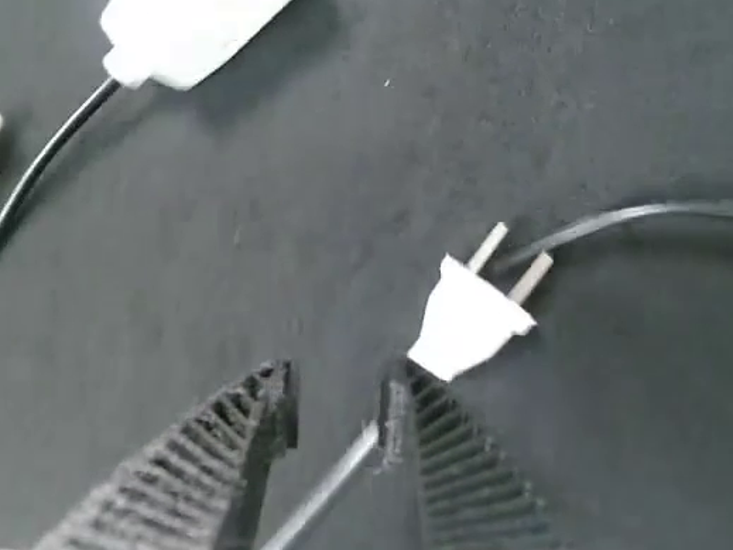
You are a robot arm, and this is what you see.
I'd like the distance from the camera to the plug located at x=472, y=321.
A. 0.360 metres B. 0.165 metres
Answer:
B.
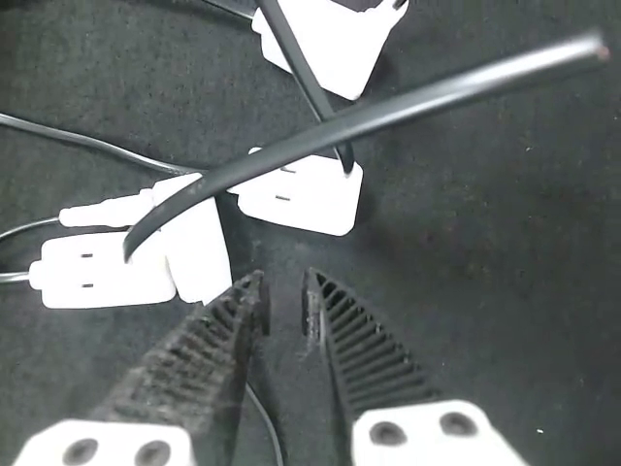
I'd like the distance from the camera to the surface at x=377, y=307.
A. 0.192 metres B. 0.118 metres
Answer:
A.
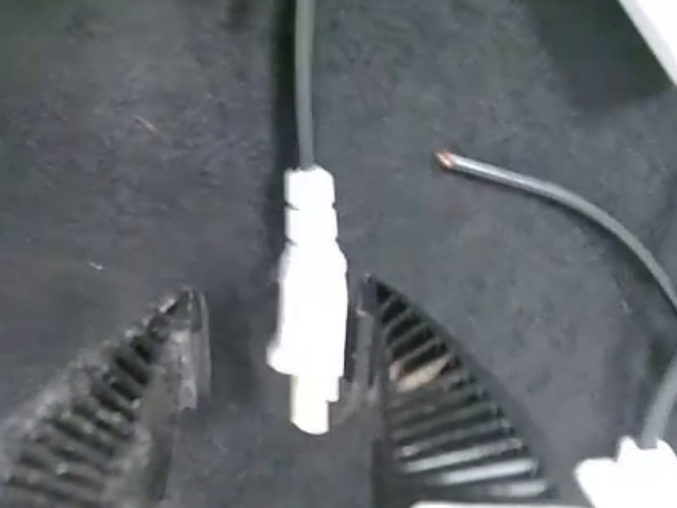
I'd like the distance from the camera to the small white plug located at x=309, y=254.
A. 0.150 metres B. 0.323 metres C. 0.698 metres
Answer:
A.
